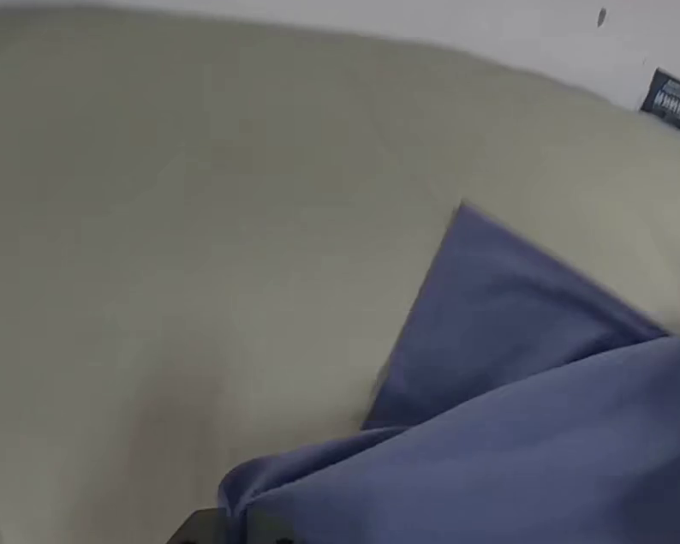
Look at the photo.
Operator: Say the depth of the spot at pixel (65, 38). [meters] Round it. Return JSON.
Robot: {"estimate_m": 0.64}
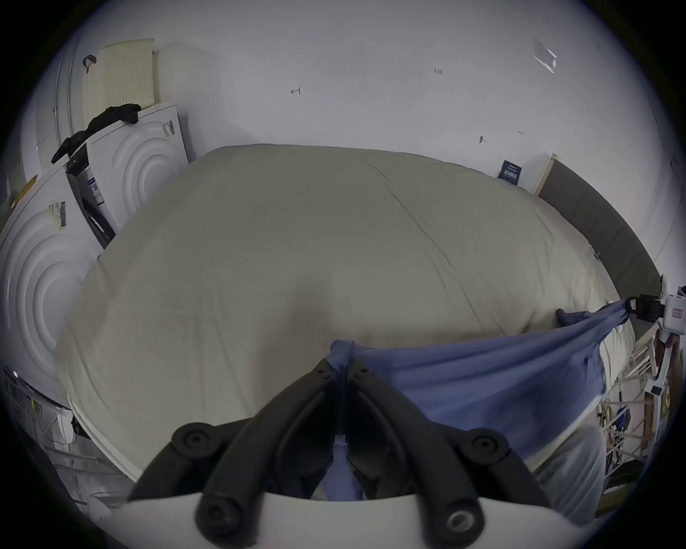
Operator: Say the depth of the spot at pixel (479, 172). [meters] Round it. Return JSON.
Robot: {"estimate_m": 0.84}
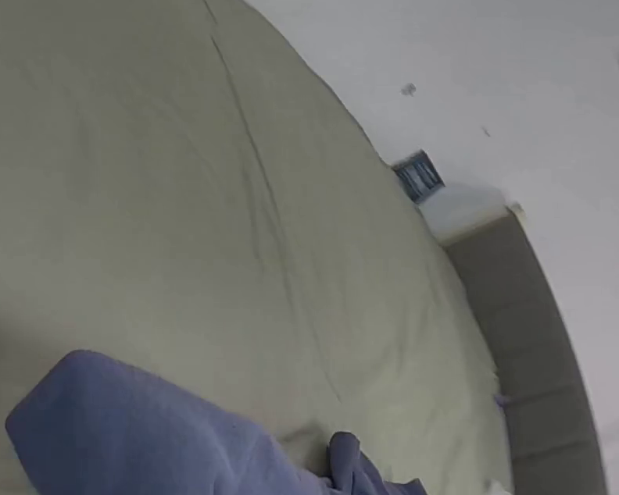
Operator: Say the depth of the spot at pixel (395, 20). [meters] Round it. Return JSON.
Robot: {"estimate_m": 1.11}
